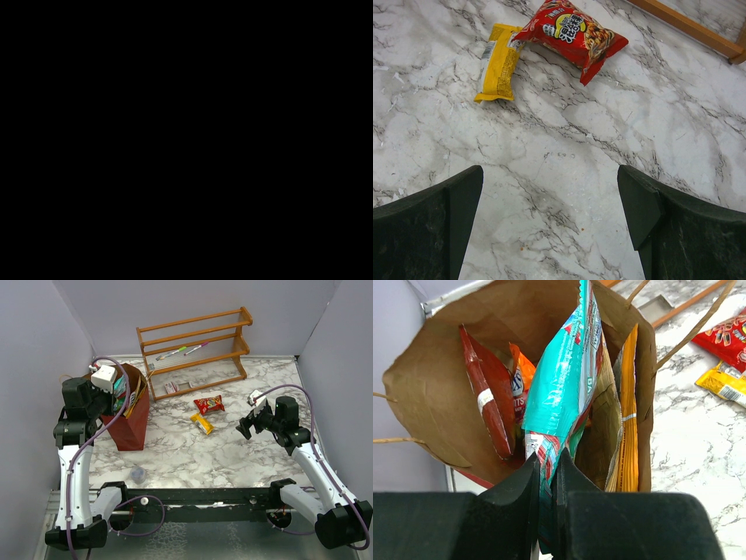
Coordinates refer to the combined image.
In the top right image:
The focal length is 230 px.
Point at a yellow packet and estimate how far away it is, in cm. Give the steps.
Location: (498, 61)
Edges: (481, 61), (515, 67)
Apparent size = sqrt((515 - 481)^2 + (67 - 61)^2) = 35 px
Physical size: about 4.6 cm
Distance = focal length * physical size / apparent size = 230 * 4.6 / 35 = 30.2 cm
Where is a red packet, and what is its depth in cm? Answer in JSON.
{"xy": [571, 32], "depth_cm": 27.1}
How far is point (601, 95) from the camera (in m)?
0.333
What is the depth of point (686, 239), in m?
0.071
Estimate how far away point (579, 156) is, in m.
0.315
